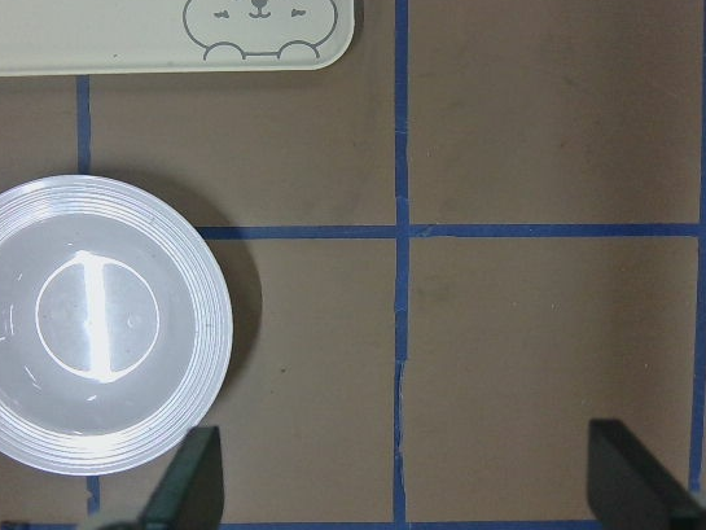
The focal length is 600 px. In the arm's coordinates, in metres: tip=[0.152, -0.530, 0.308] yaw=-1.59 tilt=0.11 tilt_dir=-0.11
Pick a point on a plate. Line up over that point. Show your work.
Plate: at (87, 316)
Spot straight below the gripper: (369, 293)
Gap right in the picture: about -0.221 m
Gap up in the picture: about -0.012 m
Picture right, in the arm's axes = (cos(yaw), sin(yaw)) = (cos(-1.59), sin(-1.59)) = (-0.019, -1.000)
Picture up, in the arm's axes = (-sin(yaw), cos(yaw)) = (1.000, -0.019)
Move = gap right * picture right + gap up * picture up = -0.221 * (-0.019, -1.000) + (-0.012) * (1.000, -0.019) = (-0.008, 0.221) m
Goal = tip + move = (0.152, -0.530) + (-0.008, 0.221) = (0.144, -0.309) m
Distance to move = sqrt((-0.008)^2 + 0.221^2) = 0.221 m
Lined up already (within 0.02 m)? 0.221 >= 0.02, so no
